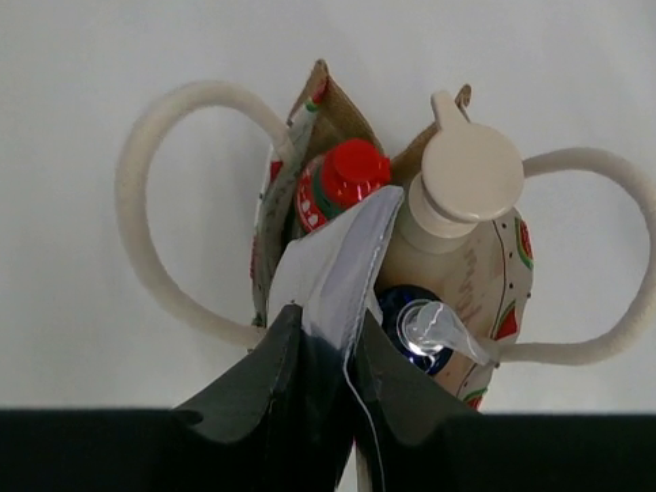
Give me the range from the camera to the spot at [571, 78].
I'd say 0.500 meters.

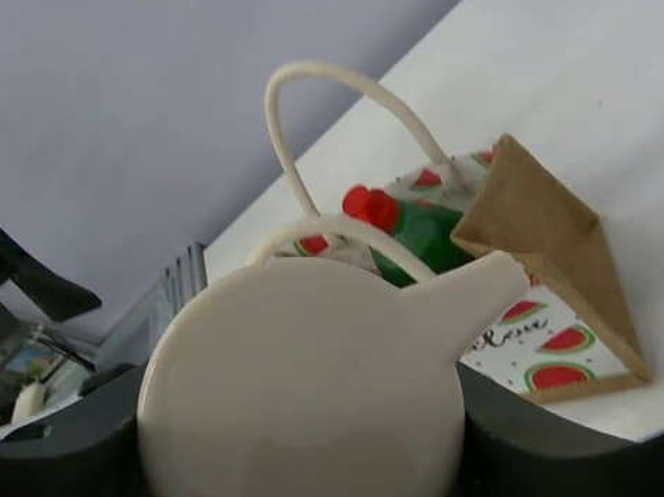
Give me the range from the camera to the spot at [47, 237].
I'd say 0.808 meters.

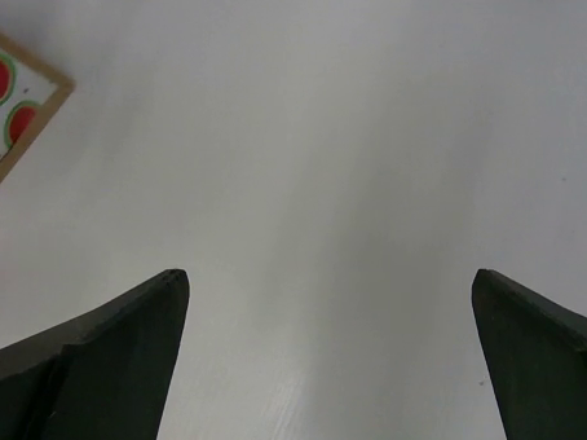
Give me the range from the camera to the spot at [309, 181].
I'd say 0.460 meters.

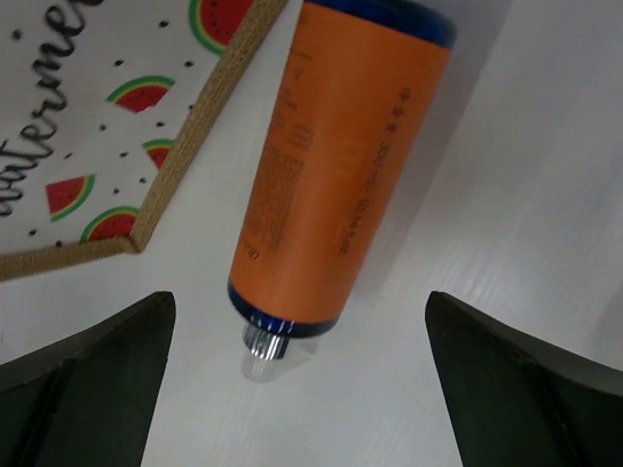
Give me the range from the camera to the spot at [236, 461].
I'd say 0.304 meters.

